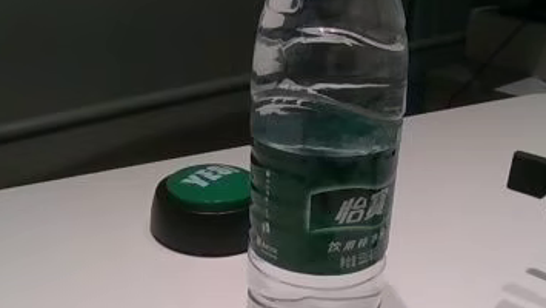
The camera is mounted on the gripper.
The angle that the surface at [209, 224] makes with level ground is 73 deg.
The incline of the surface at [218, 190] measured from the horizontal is 13 deg.
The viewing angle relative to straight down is 68 deg.
